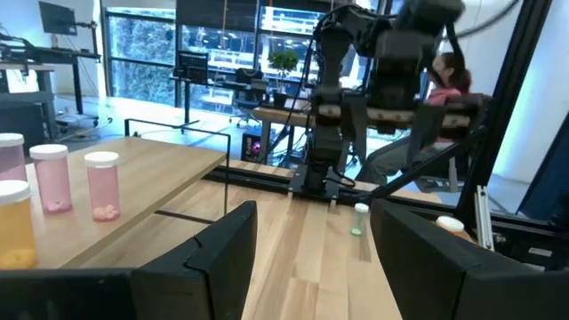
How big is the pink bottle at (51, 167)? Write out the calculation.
Actual span: about 6.5 cm
Opposite edges: (47, 144), (60, 211)
Span in pixels = sqrt((60 - 47)^2 + (211 - 144)^2) = 68 px
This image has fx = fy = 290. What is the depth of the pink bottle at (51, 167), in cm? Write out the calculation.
Distance from the camera = focal length * actual span / span in pixels = 290 * 6.5 / 68 = 27.7 cm
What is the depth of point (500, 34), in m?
3.17
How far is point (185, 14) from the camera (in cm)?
425.6
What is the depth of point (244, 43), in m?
4.20
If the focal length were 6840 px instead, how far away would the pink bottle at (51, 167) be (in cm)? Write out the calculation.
Distance from the camera = focal length * actual span / span in pixels = 6840 * 6.5 / 68 = 653.8 cm
